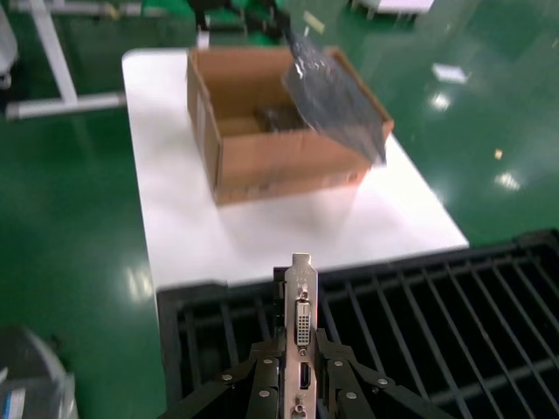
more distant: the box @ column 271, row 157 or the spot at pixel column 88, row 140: The spot at pixel column 88, row 140
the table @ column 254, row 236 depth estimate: 60.2 cm
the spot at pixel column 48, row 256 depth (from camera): 118.0 cm
